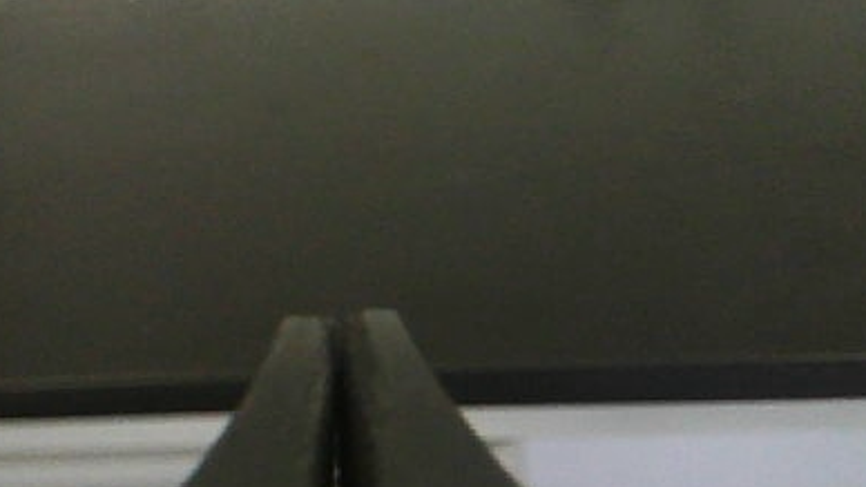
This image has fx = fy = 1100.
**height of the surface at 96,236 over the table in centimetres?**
0.0 cm

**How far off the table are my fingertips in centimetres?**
24.2 cm

